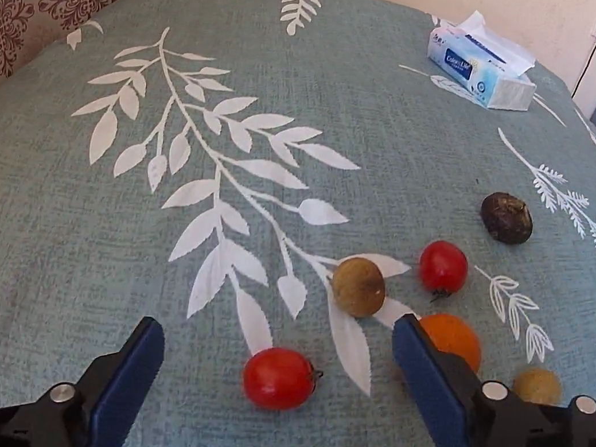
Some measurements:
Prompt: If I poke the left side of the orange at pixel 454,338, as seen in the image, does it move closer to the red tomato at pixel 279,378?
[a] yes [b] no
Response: [b]

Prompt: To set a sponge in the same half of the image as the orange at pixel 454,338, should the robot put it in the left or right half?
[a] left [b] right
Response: [b]

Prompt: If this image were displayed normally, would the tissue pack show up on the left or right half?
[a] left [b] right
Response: [b]

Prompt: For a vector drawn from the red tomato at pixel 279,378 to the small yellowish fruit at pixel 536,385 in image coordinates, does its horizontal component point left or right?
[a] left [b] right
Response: [b]

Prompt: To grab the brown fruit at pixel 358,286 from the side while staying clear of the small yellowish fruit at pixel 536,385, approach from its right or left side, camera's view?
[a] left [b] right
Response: [a]

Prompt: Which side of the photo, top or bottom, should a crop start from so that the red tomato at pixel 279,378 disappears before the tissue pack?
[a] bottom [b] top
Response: [a]

